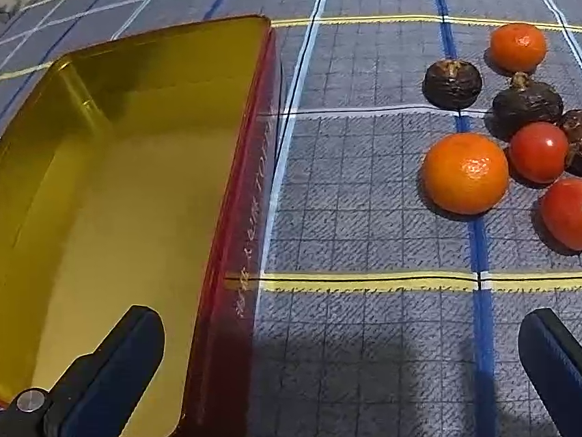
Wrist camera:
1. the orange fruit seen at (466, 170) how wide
Close to 4.0 cm.
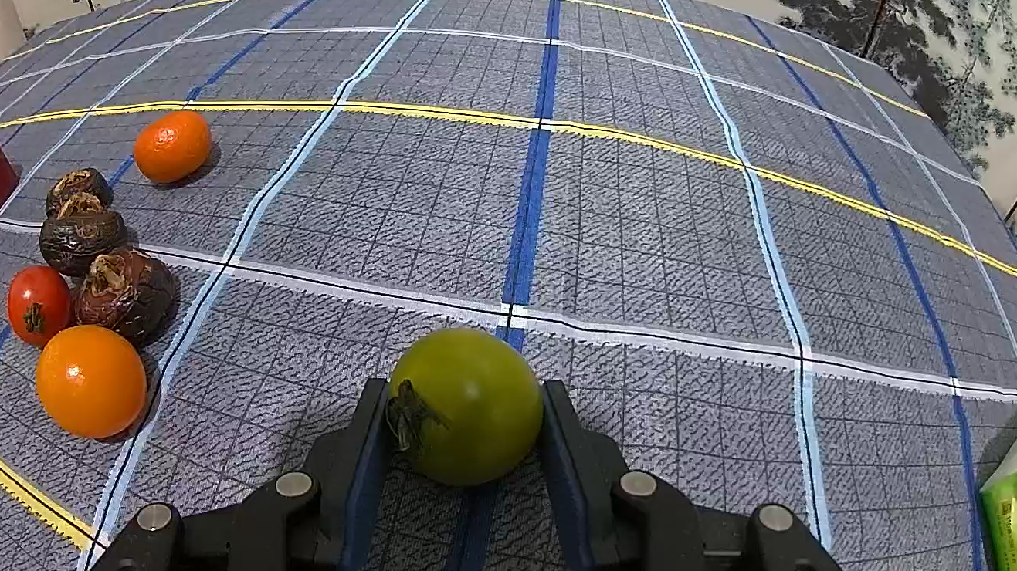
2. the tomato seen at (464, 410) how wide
Close to 3.3 cm.
